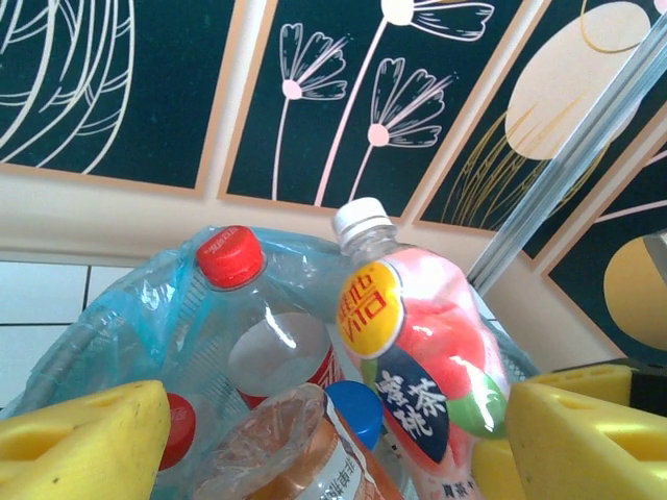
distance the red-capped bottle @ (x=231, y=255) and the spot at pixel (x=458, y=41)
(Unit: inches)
Close to 19.3 in.
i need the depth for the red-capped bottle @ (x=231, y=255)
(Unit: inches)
7.8 in from the camera.
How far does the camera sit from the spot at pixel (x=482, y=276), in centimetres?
Depth: 89.8 cm.
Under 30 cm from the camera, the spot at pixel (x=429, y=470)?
Yes
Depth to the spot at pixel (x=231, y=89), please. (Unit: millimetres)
I'd estimate 490 mm.
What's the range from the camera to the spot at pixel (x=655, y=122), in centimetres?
The depth is 64.5 cm.
